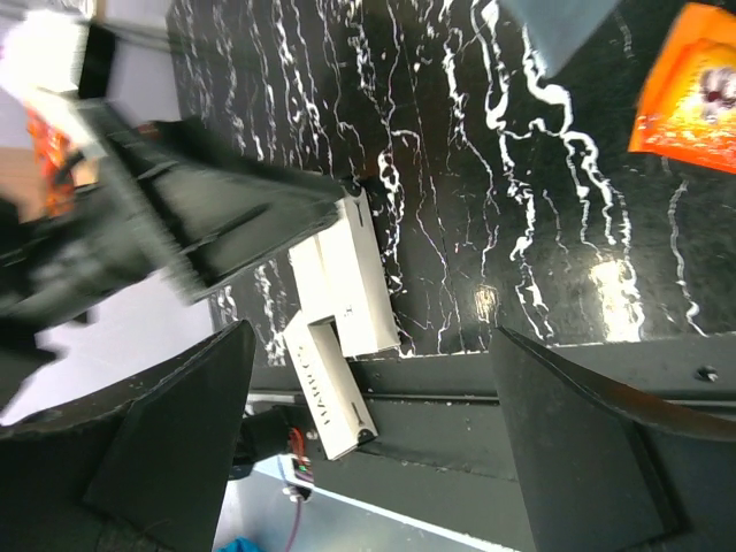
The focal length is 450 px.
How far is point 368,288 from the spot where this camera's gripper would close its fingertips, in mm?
290

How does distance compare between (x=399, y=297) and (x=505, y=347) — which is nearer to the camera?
(x=505, y=347)

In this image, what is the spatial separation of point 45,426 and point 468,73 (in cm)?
36.9

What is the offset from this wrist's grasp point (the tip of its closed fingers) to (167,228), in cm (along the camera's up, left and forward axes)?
(4.4, 9.5, 6.3)

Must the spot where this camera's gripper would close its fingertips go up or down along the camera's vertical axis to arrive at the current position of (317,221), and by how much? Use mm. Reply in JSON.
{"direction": "up", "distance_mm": 49}

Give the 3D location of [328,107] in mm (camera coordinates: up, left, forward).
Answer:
(195, 50, 504)

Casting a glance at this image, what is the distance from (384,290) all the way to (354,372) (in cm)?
12.4

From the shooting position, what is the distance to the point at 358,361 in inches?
20.18

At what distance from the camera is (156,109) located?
908 mm

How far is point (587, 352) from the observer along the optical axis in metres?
0.31

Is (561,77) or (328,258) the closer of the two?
(561,77)

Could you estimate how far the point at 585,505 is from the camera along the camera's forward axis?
0.08 m

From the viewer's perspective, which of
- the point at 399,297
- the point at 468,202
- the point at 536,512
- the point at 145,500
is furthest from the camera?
the point at 399,297

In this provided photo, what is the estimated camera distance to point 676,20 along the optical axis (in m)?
0.25

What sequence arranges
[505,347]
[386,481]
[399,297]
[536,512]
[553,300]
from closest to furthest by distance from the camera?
[536,512] → [505,347] → [553,300] → [399,297] → [386,481]

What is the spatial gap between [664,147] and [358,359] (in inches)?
14.06

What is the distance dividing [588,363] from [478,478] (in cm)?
14.6

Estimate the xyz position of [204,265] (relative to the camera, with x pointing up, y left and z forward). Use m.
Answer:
(0.008, 0.084, 0.223)

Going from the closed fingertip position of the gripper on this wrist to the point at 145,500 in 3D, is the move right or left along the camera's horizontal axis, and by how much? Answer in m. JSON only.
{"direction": "left", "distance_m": 0.040}

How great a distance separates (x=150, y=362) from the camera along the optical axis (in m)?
0.83

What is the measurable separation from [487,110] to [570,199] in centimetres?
10.0

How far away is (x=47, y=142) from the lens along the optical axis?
0.51 m

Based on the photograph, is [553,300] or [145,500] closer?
[145,500]

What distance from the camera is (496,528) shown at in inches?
14.75

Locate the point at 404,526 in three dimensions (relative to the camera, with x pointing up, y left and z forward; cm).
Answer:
(-25.5, -3.3, 46.6)

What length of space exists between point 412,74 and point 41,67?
282 millimetres

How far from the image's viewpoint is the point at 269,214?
0.732 feet
